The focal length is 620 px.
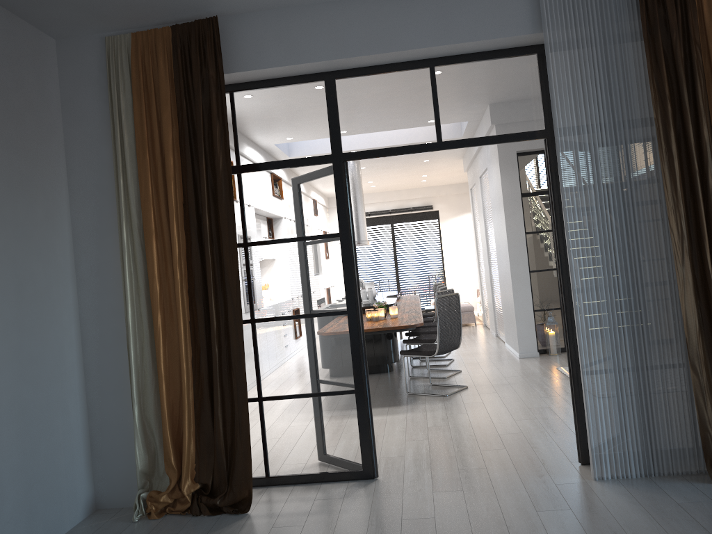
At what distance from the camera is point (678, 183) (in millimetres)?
3518

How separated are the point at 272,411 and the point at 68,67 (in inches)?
104

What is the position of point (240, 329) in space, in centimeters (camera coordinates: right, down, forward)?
(-69, 48, 371)

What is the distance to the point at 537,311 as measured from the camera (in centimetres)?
821

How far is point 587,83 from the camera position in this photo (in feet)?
12.2

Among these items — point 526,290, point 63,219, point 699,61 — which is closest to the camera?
point 699,61

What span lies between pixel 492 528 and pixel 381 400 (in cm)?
327

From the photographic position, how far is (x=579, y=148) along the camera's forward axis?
12.2 feet

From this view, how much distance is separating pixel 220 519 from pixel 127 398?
991mm

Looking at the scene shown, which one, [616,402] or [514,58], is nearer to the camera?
[616,402]

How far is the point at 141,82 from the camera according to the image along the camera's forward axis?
155 inches

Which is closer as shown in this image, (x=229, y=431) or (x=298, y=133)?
(x=229, y=431)

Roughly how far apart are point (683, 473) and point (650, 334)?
829 mm

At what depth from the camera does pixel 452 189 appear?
16406 millimetres

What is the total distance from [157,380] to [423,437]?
7.04 ft

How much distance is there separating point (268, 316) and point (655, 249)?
8.00 ft

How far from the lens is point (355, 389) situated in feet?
13.3

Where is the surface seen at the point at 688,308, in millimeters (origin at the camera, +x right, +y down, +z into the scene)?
(1867, 323, 3458)

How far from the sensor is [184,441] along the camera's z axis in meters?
3.74

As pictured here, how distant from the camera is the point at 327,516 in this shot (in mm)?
3497

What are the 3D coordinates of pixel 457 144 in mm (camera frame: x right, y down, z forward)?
(662, -693, 4008)

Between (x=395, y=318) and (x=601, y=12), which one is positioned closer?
(x=601, y=12)

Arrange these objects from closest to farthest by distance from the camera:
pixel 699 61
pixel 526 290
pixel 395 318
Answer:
pixel 699 61 → pixel 395 318 → pixel 526 290
